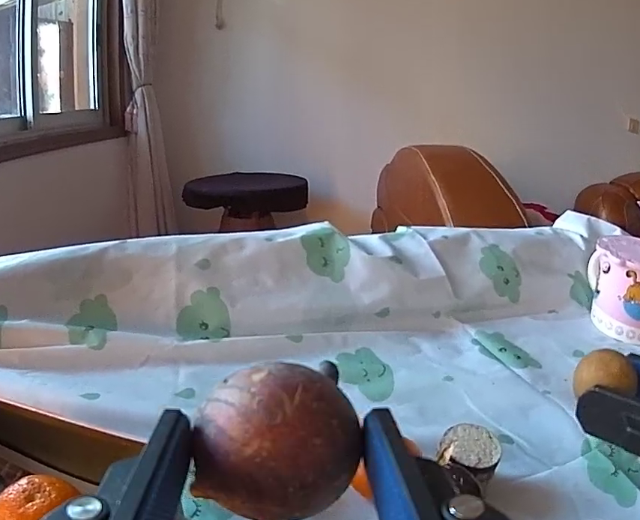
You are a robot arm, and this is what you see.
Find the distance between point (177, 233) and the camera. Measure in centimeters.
roughly 238.6 centimeters
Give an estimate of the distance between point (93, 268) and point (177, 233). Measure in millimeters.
roughly 2115 millimeters
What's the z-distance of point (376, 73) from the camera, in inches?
roughly 90.5 inches
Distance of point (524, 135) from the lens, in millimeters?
roughly 2327 millimeters
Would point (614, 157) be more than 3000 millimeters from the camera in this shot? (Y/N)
N
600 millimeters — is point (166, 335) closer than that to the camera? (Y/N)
Y
